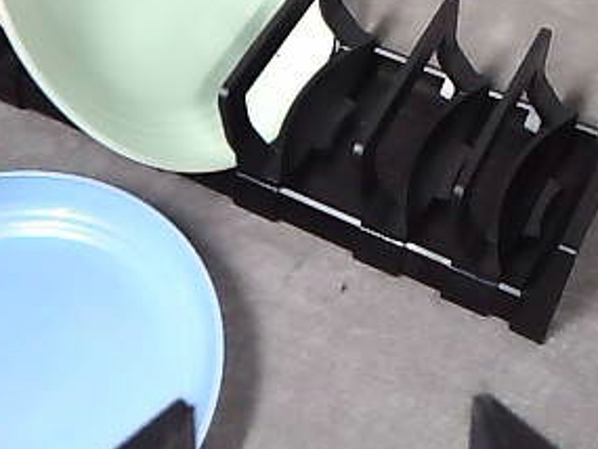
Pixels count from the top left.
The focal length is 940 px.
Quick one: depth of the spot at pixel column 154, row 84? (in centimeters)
45.2cm.

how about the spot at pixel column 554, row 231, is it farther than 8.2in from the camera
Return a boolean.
True

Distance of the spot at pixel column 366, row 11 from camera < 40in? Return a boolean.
True

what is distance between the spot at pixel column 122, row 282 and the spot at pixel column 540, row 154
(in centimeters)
20.8cm.

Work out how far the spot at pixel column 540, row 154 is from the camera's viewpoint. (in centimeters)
45.2cm.

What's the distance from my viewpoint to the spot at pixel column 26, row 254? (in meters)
0.454m.

